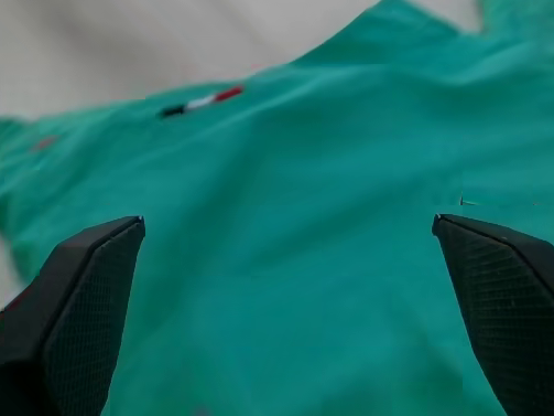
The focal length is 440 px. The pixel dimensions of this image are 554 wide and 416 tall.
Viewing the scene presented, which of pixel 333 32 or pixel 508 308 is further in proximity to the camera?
pixel 333 32

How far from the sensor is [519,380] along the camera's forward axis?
7.6 centimetres

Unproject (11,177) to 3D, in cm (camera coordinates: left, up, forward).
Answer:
(11.6, 1.3, 18.2)

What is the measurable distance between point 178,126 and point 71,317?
14.0cm

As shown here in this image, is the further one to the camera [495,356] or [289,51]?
[289,51]

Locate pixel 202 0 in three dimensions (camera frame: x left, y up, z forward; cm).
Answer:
(4.5, 12.5, 25.5)

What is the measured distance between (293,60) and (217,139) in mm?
80

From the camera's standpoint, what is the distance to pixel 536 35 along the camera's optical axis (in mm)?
271

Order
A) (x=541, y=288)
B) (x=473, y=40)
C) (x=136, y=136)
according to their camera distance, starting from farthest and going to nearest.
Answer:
1. (x=473, y=40)
2. (x=136, y=136)
3. (x=541, y=288)

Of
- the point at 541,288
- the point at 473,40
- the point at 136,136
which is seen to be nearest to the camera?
the point at 541,288

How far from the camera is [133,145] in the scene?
0.612 feet

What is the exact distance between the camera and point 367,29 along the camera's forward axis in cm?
25.2

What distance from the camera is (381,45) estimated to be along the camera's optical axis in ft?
0.819

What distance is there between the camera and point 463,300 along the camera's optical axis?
0.319 feet

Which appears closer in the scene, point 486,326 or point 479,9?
point 486,326

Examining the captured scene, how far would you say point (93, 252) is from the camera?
0.075 metres

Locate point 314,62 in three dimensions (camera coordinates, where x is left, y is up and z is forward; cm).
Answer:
(-2.1, 8.1, 24.1)

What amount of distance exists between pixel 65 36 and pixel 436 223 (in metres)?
0.220

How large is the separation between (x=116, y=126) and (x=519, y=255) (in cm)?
16.3

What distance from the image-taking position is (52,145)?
18.6 centimetres

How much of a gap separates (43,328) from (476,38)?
0.923 feet

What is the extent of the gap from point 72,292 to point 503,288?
0.073 m

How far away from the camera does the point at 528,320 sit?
7.3cm
